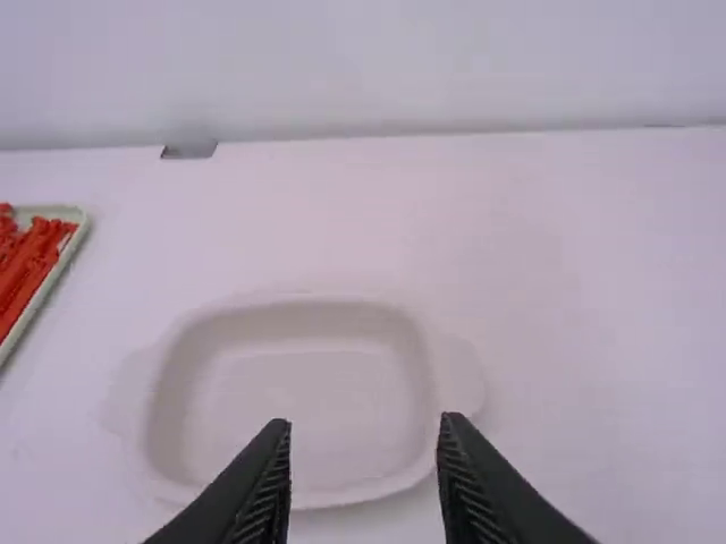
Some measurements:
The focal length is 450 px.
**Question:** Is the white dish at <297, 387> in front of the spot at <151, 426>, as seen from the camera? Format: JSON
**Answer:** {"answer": false}

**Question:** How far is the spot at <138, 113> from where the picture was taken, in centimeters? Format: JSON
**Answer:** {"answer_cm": 53.9}

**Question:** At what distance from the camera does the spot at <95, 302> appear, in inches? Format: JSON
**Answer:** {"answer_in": 15.2}

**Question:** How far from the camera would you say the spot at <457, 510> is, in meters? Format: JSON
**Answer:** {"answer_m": 0.080}

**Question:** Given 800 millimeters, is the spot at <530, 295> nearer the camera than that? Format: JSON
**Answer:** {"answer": true}

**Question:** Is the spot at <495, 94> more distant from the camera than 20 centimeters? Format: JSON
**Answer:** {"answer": true}

